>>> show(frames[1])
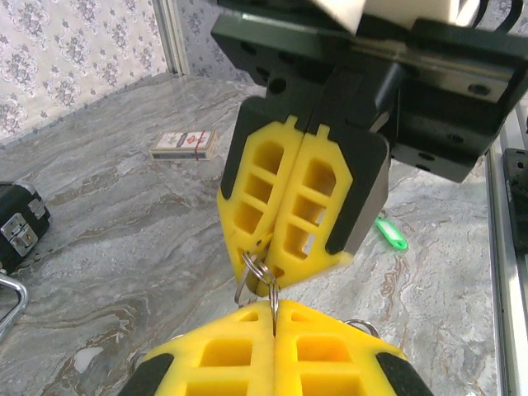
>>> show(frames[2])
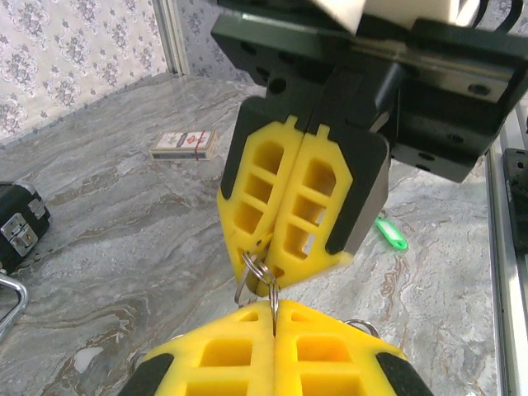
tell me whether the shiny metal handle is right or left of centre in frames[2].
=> Left
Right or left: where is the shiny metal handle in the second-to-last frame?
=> Left
